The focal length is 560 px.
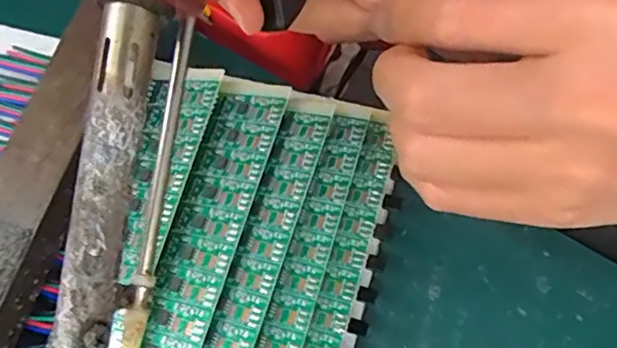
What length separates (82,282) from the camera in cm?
13.1

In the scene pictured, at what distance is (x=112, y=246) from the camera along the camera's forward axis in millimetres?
135

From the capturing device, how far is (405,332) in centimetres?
20.4

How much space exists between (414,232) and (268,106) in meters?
0.07

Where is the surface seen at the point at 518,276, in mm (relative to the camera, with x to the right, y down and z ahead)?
(80, 39, 211)

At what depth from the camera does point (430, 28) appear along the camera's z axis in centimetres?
15.9

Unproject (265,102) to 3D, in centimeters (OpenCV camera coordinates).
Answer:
(-1.6, -2.6, 22.2)

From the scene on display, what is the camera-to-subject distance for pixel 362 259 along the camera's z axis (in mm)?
202

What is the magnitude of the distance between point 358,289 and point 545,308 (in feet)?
0.24

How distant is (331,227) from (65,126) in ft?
0.34

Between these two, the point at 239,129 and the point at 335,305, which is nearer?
the point at 335,305

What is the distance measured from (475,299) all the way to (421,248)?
0.090 feet

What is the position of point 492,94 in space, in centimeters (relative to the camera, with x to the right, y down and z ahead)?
(4.5, -1.9, 14.3)

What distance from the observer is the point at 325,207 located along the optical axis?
0.680 feet

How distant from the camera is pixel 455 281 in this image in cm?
21.1

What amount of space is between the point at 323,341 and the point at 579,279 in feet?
0.33

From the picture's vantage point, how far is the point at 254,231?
0.665 ft

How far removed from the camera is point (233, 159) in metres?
0.21

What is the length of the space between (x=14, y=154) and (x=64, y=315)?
0.10 meters
